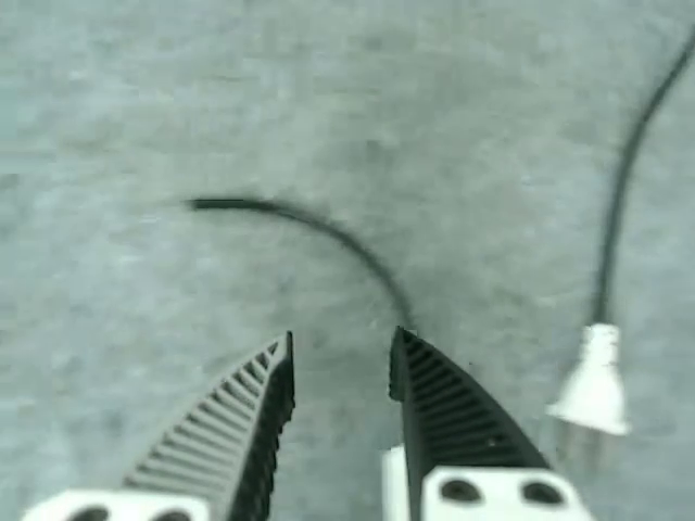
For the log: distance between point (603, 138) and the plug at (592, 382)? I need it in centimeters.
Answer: 9.0 centimetres
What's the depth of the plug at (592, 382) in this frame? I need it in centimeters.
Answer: 17.8 centimetres
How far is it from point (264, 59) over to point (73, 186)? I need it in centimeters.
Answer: 7.6 centimetres
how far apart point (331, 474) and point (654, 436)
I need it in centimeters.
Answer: 11.8 centimetres
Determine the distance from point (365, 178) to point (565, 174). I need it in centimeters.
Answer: 7.4 centimetres
